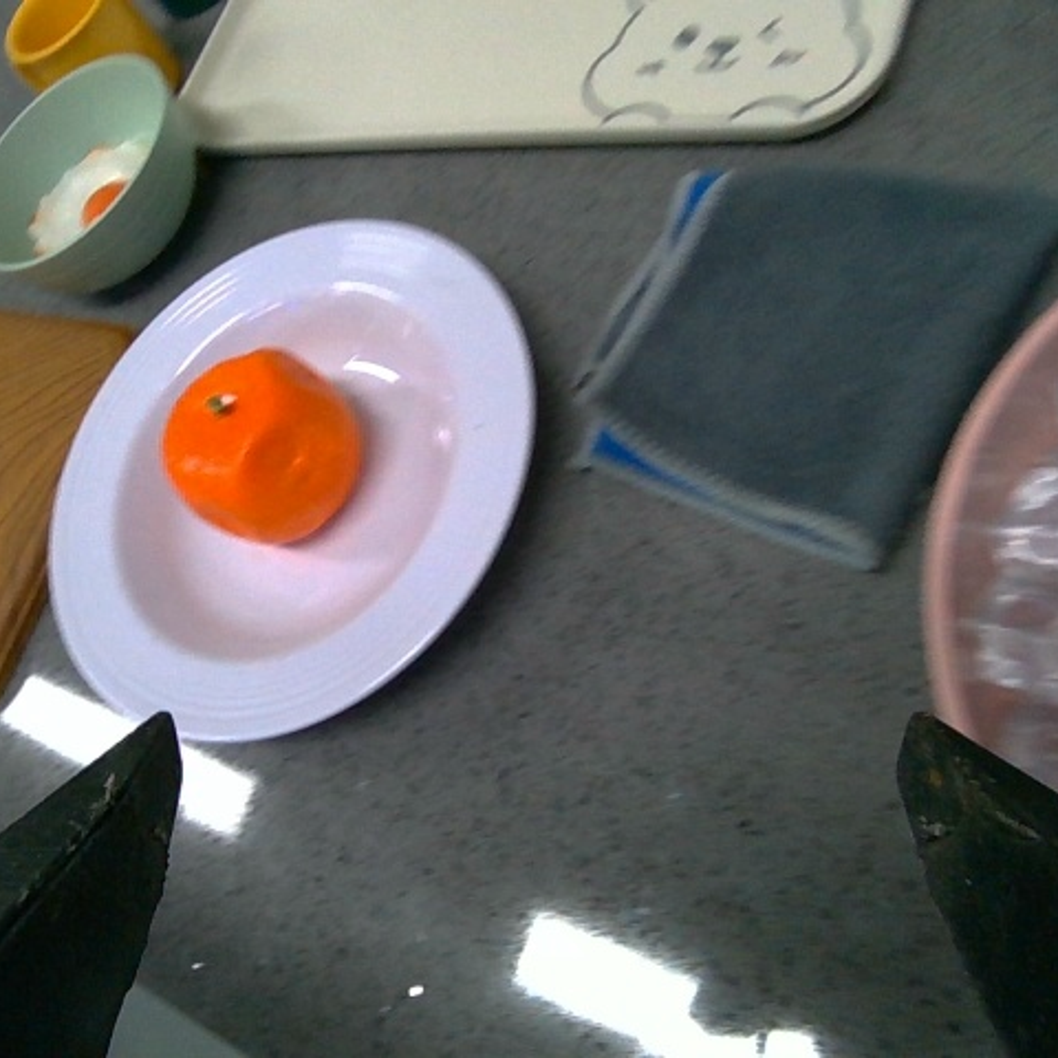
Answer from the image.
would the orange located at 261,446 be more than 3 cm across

Yes

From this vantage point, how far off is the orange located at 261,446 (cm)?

32.1 cm

